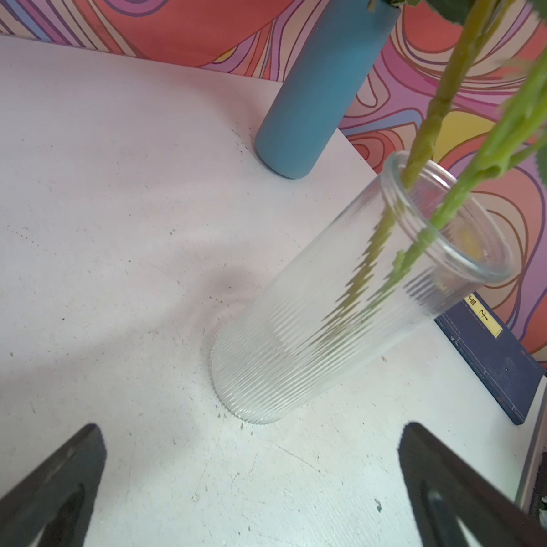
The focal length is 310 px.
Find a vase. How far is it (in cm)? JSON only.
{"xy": [350, 33], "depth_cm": 32.8}
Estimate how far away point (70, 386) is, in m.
0.207
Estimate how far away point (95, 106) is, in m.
0.364
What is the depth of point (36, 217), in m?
0.259
